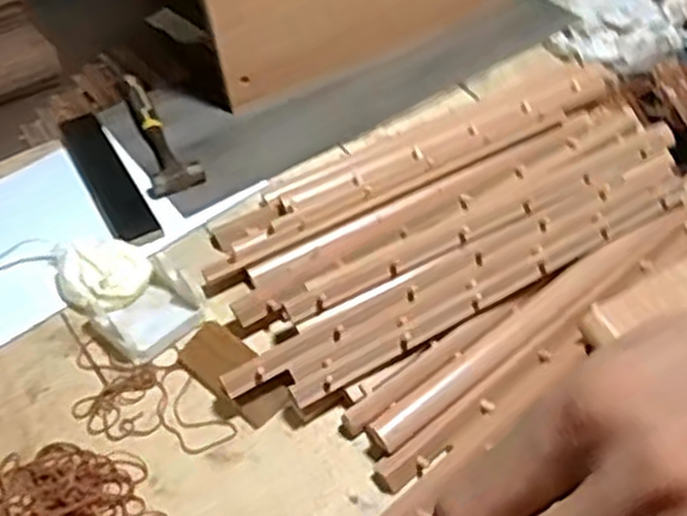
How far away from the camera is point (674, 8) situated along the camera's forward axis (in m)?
1.341

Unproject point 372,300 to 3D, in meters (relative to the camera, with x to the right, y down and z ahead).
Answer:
(0.038, 0.050, 0.939)

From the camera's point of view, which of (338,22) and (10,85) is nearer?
(338,22)

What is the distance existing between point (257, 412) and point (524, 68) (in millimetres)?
766

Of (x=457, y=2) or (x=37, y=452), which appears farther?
(x=457, y=2)

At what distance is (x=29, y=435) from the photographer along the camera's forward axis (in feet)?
3.057

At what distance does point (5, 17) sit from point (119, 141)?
1.385 metres

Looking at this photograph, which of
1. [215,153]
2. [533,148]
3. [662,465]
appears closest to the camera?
[662,465]

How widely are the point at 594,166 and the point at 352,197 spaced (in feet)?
1.093

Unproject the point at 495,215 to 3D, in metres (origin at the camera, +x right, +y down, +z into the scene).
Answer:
(0.198, -0.055, 1.006)

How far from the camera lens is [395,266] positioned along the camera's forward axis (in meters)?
0.965

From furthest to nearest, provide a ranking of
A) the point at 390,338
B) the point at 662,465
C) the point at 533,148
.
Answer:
1. the point at 533,148
2. the point at 390,338
3. the point at 662,465

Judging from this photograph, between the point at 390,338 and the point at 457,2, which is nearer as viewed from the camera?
the point at 390,338

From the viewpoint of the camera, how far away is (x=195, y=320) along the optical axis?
1.018 m

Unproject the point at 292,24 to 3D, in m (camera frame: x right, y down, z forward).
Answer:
(-0.070, -0.358, 1.257)

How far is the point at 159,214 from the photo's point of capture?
1.153 meters

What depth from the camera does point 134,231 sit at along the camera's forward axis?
3.652ft

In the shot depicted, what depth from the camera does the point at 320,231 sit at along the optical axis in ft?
3.487

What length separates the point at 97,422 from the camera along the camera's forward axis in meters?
0.935

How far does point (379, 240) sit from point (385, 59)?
447 mm

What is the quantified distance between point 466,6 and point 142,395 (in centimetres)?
87.3

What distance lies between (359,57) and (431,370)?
25.02 inches

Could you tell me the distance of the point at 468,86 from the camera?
132.4cm
